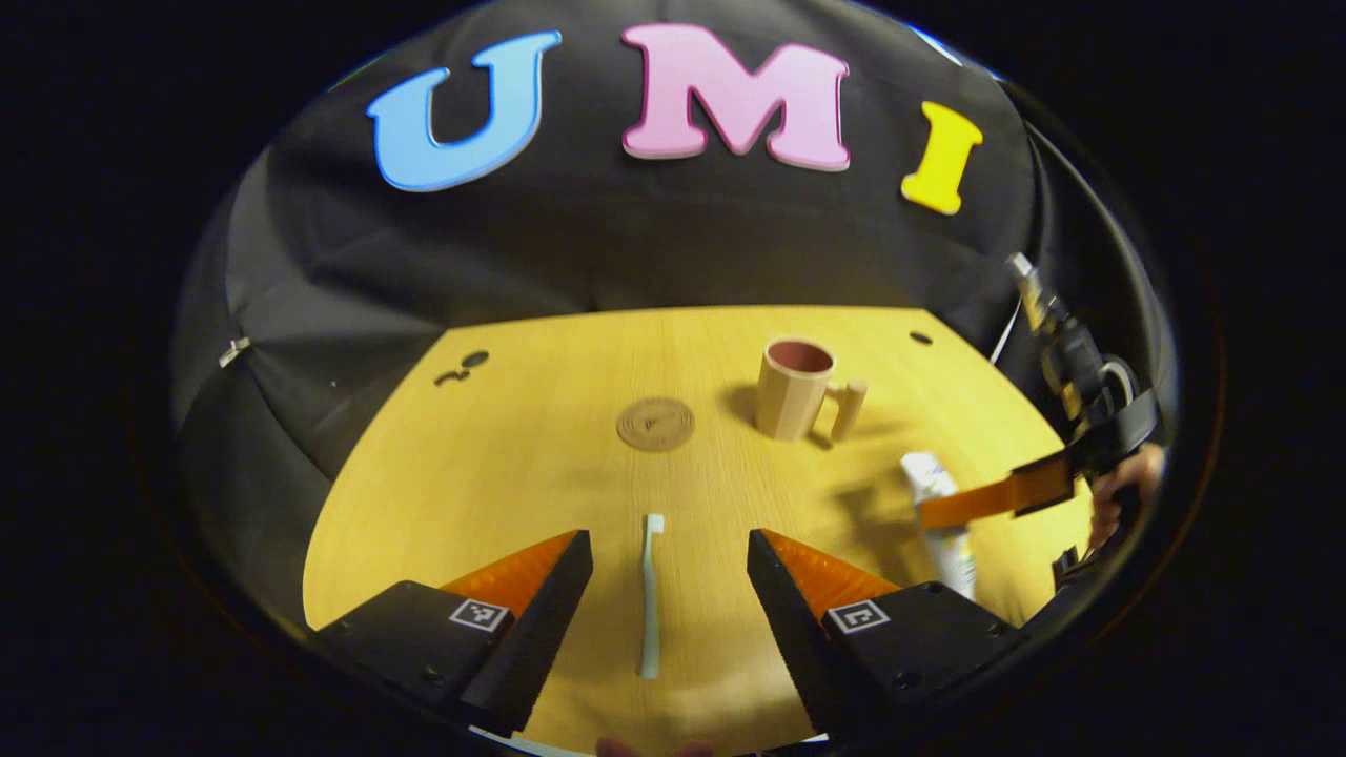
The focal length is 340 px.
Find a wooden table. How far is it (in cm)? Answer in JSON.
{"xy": [505, 463], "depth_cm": 34.5}
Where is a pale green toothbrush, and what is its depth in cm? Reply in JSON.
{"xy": [649, 594], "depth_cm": 22.7}
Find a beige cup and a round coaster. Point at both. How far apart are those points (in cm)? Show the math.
Beige cup: at (791, 389), depth ≈ 31.4 cm
Round coaster: at (655, 424), depth ≈ 40.4 cm
Gap in the image plane ≈ 14.5 cm
Depth gap = 40.4 - 31.4 = 9.0 cm
Distance = √(gap in the image plane² + depth gap²) = √(14.5² + 9.0²) = 17.1 cm
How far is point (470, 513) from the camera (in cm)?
28.2
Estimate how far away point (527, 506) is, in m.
0.299
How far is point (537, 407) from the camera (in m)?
0.430
